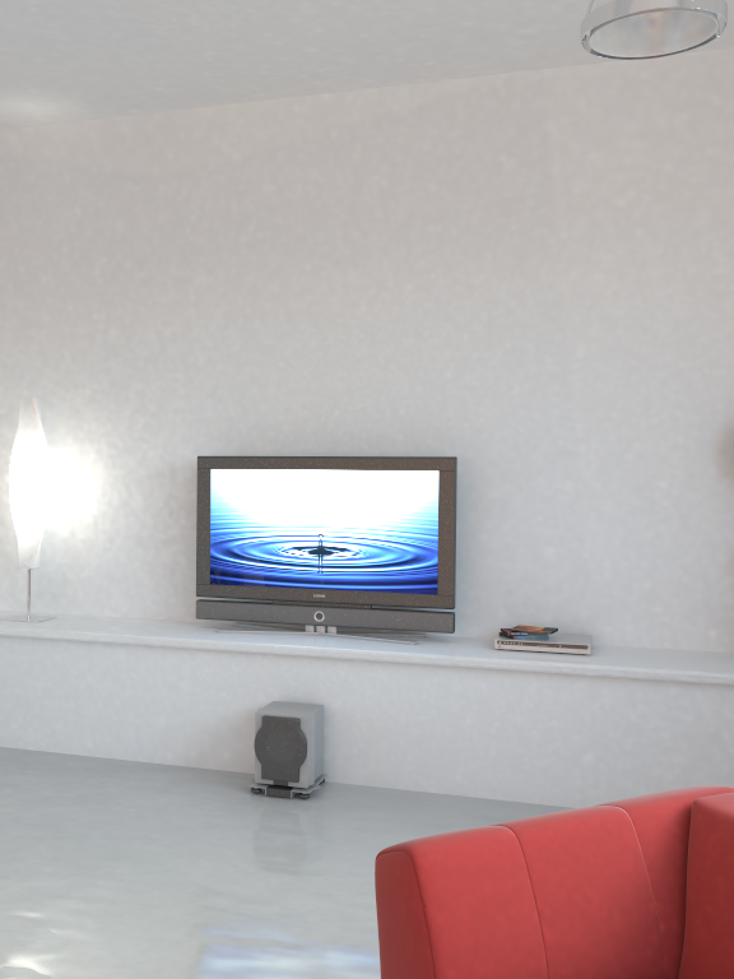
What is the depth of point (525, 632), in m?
5.45
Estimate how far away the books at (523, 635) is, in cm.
545.7
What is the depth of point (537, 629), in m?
5.43
